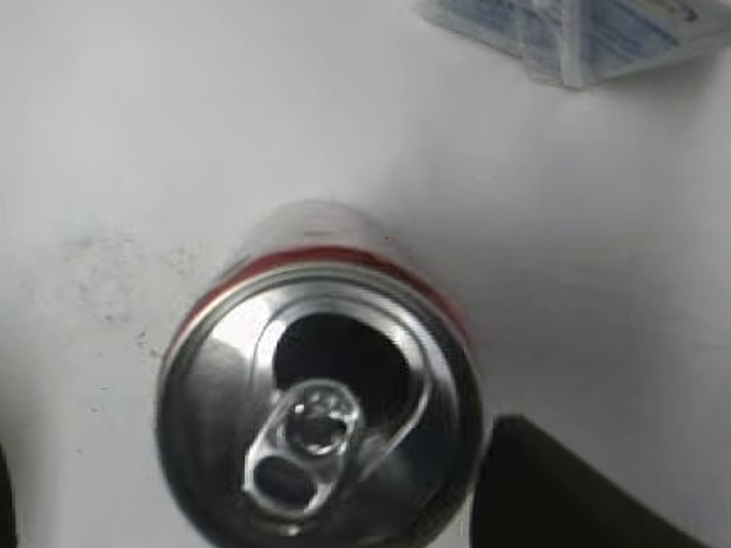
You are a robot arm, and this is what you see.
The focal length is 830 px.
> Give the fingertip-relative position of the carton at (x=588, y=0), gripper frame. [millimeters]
right 77 millimeters, up 61 millimeters, forward 94 millimeters
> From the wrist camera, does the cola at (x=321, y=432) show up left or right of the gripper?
right
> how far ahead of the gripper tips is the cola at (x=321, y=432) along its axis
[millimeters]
15 millimeters
